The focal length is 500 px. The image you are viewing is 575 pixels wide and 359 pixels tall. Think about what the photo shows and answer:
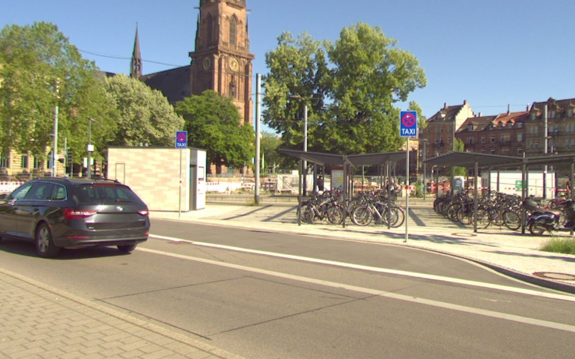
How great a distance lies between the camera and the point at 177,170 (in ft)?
73.4

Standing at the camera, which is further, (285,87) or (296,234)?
(285,87)

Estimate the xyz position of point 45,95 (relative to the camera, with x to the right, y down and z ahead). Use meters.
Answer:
(-29.45, -9.99, 61.91)

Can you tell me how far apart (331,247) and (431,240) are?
11.5 ft

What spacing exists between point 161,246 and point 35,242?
2621mm

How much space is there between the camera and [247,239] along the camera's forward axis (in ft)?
42.9

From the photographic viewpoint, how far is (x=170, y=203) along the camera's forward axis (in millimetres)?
22412

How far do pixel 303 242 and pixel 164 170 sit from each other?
11.7m

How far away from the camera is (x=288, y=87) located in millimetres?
62057

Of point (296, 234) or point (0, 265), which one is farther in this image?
point (296, 234)

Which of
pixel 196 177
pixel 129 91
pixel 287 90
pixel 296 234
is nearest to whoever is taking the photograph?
pixel 296 234

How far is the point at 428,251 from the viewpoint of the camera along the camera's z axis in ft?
35.5

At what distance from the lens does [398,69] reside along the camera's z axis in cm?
5980

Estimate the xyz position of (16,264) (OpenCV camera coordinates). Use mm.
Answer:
(-4501, 1369, 8557)

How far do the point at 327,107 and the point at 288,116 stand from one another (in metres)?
5.51

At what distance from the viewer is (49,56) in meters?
64.0

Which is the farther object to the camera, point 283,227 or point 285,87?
point 285,87

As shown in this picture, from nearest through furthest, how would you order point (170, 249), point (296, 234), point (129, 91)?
point (170, 249), point (296, 234), point (129, 91)

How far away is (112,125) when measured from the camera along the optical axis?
2629 inches

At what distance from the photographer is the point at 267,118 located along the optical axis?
62742 millimetres

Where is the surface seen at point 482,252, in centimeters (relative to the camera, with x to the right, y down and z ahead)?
(434, 157, 1092)

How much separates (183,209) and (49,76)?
4893 cm

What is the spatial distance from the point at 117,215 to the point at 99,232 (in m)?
0.50
